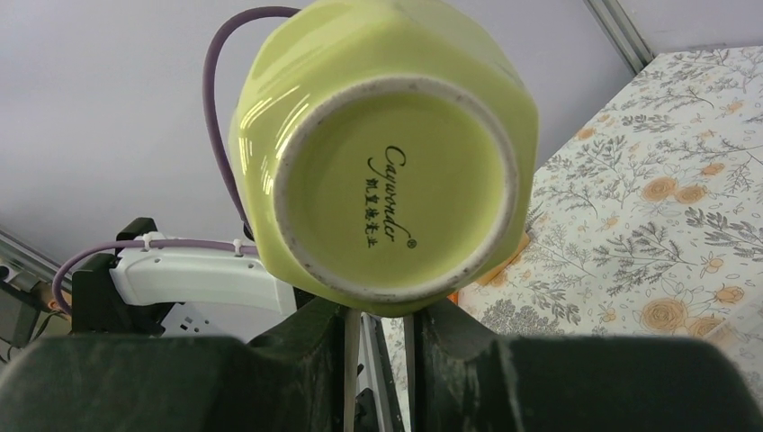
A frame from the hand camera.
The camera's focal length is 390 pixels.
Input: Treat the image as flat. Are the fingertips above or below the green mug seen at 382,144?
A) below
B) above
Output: A
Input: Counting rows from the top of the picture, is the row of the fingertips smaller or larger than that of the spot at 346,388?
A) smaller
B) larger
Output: A
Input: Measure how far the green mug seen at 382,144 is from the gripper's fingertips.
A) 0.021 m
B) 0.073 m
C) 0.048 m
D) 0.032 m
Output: B
